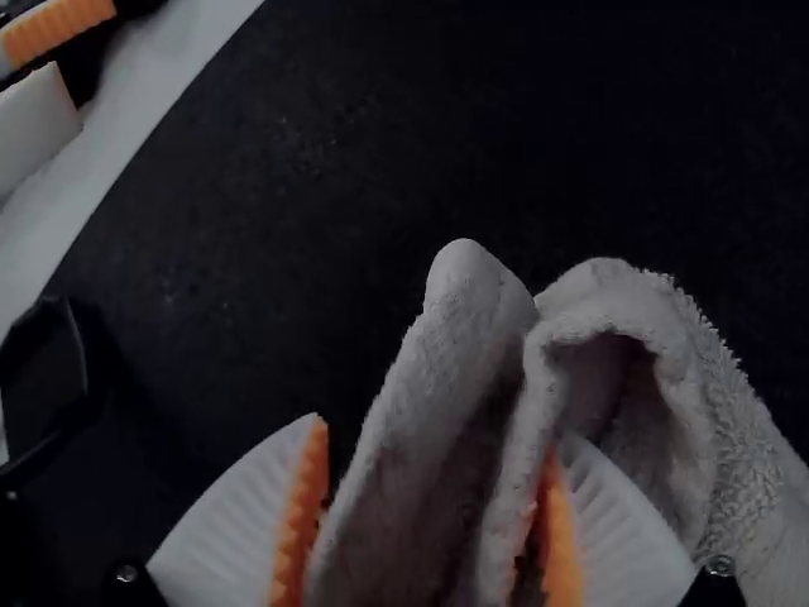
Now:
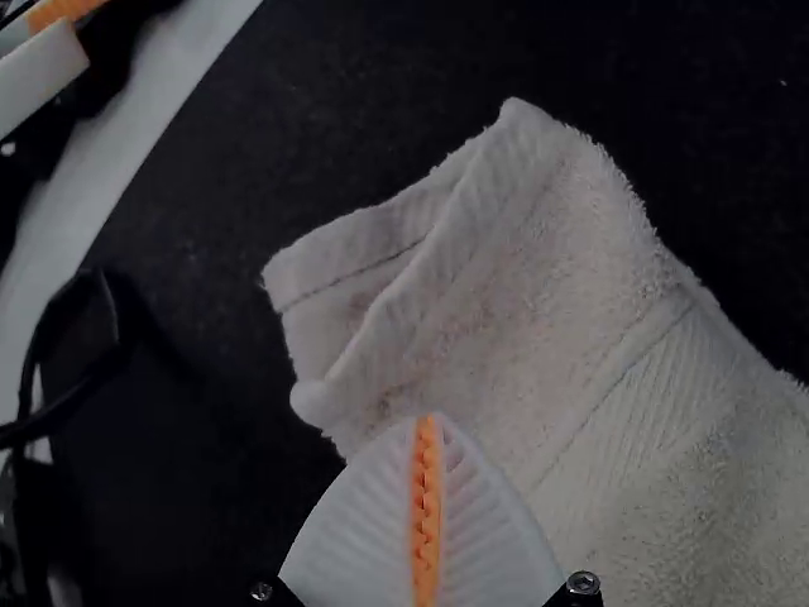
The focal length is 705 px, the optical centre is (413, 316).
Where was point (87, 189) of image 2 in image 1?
[52, 206]
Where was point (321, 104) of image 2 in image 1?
[313, 142]
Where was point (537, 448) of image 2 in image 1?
hidden
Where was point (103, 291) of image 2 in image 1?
[68, 324]
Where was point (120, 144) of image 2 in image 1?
[87, 161]
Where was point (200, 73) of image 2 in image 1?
[175, 92]
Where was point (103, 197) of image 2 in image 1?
[67, 218]
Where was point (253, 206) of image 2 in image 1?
[235, 250]
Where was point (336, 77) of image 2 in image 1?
[330, 113]
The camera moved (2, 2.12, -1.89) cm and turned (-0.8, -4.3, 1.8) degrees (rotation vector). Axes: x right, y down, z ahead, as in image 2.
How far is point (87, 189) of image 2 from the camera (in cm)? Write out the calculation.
Same point in image 1: (52, 206)
Lens distortion: too large to triangulate
Estimated depth ~ 55.1 cm
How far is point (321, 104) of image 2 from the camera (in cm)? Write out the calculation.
Same point in image 1: (313, 142)
Lens distortion: too large to triangulate
Estimated depth ~ 32.2 cm
